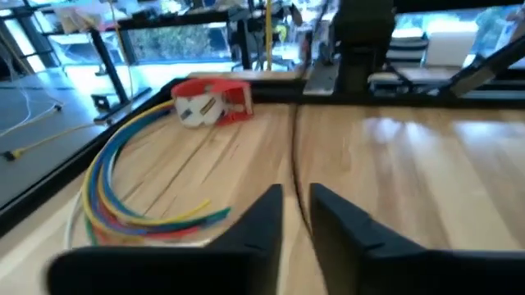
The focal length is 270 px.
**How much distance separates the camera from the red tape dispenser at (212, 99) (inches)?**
Approx. 16.9 in

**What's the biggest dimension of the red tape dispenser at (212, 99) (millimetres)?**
Approx. 124 mm

